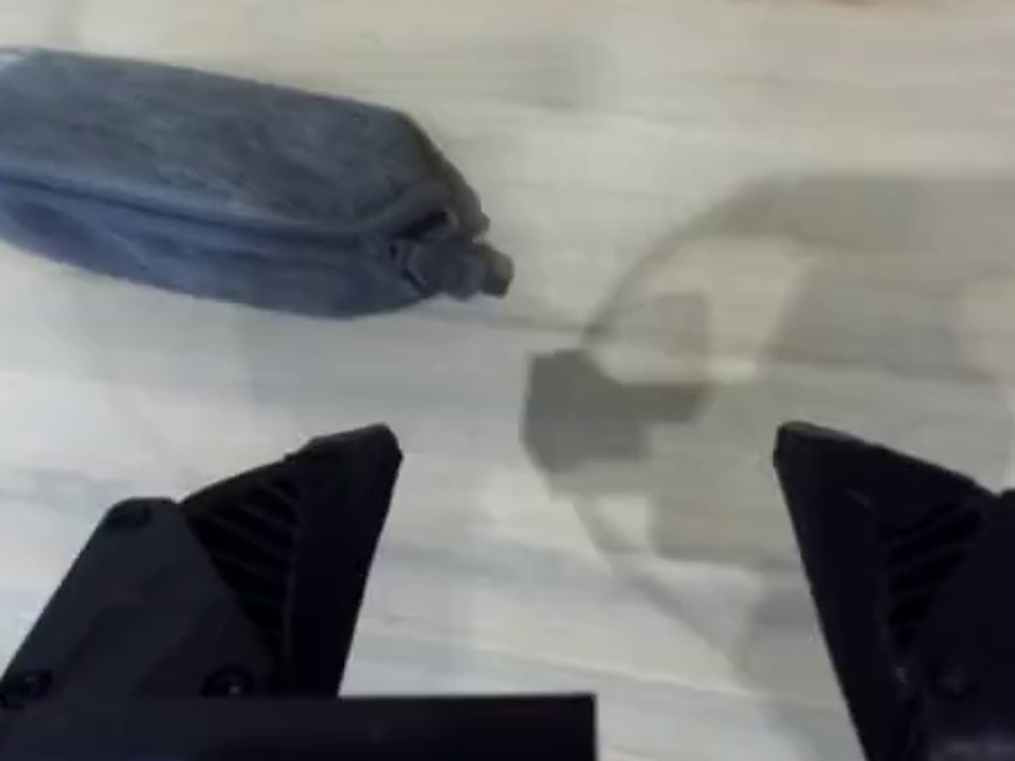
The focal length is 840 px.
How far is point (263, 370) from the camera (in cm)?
37.4
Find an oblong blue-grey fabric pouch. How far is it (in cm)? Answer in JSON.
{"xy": [210, 185], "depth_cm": 27.8}
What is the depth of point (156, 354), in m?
0.381
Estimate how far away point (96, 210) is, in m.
0.294
